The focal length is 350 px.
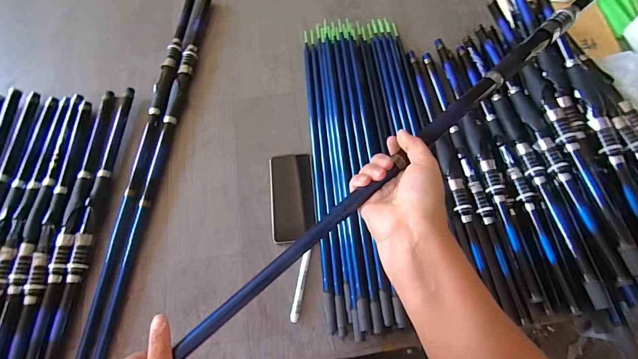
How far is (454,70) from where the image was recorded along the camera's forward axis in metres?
0.70

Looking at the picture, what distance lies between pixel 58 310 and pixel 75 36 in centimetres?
59.4

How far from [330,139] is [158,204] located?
324 mm

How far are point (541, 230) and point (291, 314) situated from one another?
15.80 inches

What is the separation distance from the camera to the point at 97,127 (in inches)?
25.85

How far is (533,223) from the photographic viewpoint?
544 millimetres

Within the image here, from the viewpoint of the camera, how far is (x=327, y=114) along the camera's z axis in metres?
0.67

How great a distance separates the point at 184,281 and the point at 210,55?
0.46 metres

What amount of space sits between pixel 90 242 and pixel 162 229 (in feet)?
0.36

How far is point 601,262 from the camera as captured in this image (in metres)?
0.48

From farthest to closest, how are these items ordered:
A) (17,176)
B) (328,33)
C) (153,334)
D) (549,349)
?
1. (549,349)
2. (328,33)
3. (17,176)
4. (153,334)

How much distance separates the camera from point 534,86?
0.58 metres

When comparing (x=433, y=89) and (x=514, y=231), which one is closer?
(x=514, y=231)

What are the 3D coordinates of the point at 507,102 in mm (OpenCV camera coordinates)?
(330, -135, 615)

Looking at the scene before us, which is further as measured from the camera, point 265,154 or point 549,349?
point 549,349

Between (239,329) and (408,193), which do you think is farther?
(239,329)

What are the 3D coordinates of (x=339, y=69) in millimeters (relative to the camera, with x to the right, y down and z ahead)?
(40, -218, 694)

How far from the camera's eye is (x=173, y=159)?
0.64m

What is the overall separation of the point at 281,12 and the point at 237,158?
1.243 feet

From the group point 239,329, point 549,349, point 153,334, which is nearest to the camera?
point 153,334

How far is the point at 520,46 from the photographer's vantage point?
1.438ft

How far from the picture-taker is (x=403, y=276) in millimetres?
288

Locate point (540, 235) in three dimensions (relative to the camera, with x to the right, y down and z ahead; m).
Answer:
(0.338, 0.086, 0.536)
